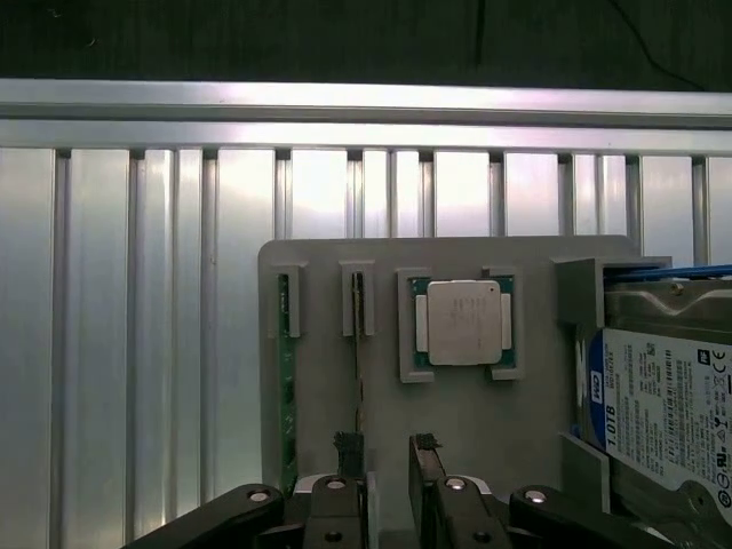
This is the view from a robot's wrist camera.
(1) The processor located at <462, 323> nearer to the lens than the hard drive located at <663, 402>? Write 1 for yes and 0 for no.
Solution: 0
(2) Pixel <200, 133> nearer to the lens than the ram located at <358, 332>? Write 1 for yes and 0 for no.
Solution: 0
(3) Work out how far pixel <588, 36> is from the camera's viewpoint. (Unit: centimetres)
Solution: 116 centimetres
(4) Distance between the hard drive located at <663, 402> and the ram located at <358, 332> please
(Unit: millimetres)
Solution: 128 millimetres
